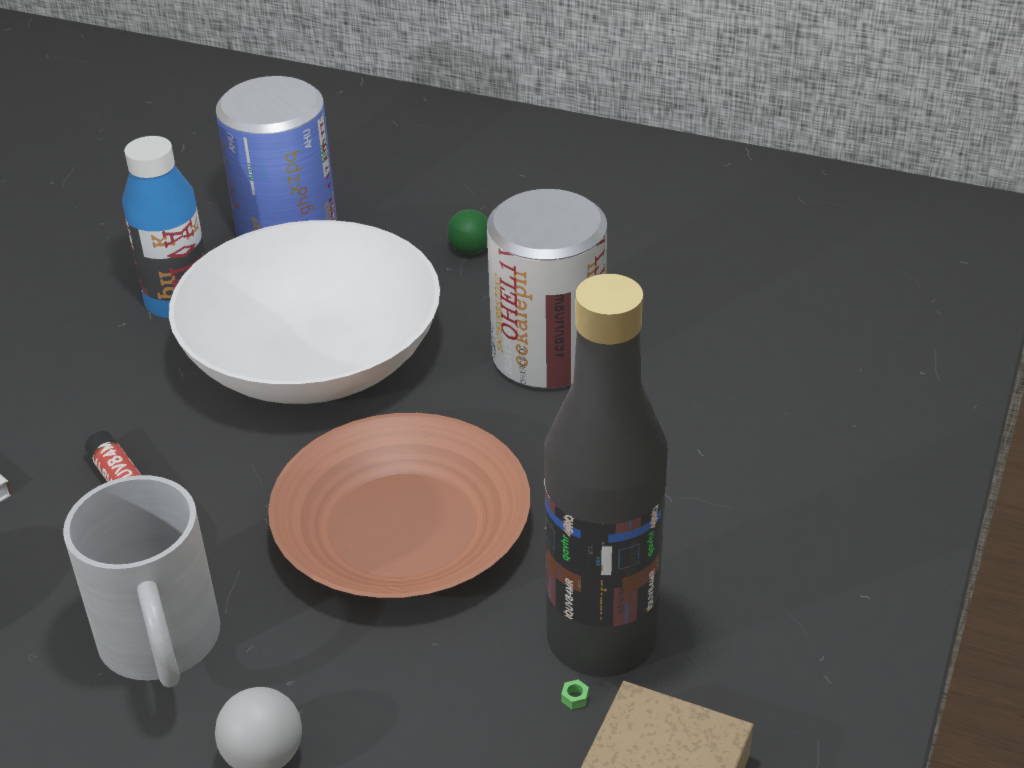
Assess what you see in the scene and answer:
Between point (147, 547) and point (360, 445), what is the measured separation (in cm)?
14.9

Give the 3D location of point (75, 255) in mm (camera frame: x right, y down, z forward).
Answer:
(-317, -93, 1125)

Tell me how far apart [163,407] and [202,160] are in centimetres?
29.6

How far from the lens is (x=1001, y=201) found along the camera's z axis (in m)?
1.150

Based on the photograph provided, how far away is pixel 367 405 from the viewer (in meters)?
0.991

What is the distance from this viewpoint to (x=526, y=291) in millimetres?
946

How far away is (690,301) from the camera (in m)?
1.066

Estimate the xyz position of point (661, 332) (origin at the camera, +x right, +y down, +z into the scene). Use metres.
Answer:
(0.100, -0.035, 1.041)

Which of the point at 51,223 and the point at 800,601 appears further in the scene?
the point at 51,223

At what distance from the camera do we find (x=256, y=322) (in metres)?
1.047

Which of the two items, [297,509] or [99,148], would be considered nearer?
[297,509]

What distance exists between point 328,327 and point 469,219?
130 mm

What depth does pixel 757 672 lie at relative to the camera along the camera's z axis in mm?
820

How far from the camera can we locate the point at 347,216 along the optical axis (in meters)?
1.155

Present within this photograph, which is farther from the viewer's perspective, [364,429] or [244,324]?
[244,324]

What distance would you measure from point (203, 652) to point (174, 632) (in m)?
0.031

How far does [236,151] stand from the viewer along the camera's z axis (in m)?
1.063
